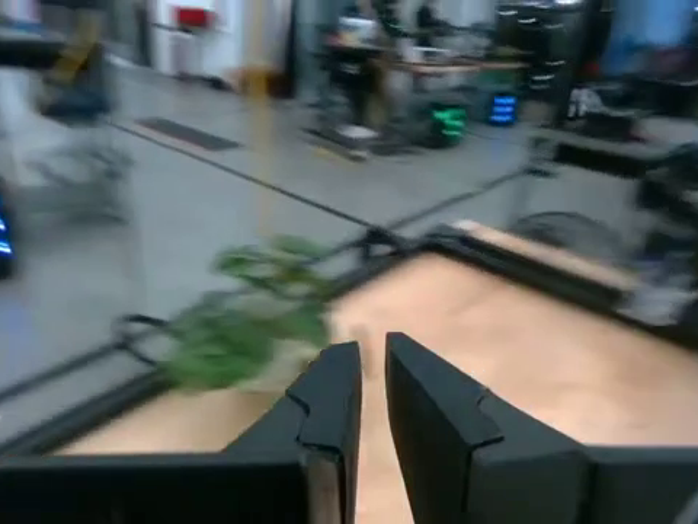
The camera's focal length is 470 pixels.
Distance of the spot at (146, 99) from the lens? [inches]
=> Looks like 197.4 inches.
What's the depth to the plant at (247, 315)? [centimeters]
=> That's 37.0 centimeters.
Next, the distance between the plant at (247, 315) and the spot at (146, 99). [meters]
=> About 5.422 meters, straight-line.
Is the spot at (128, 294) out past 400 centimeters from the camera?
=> No.
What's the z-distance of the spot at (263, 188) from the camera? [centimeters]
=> Its depth is about 332.2 centimeters.
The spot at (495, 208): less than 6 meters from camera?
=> Yes.
